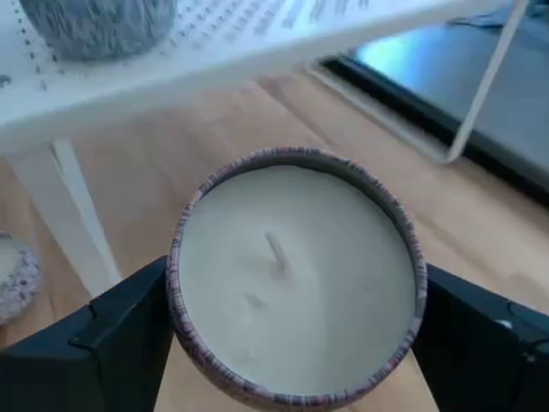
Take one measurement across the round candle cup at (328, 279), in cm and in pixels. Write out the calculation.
True size: about 5.8 cm
Edges: (167, 279), (427, 279)
Apparent size = 427 - 167 = 260 px
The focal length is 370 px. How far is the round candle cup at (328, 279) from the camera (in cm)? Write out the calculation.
Depth = focal length * true size / apparent size = 370 * 5.8 / 260 = 8.3 cm
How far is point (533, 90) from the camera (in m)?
2.11
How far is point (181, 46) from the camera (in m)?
0.17
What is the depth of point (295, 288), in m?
0.08
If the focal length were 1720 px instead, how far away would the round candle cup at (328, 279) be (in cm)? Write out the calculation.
Depth = focal length * true size / apparent size = 1720 * 5.8 / 260 = 38.4 cm
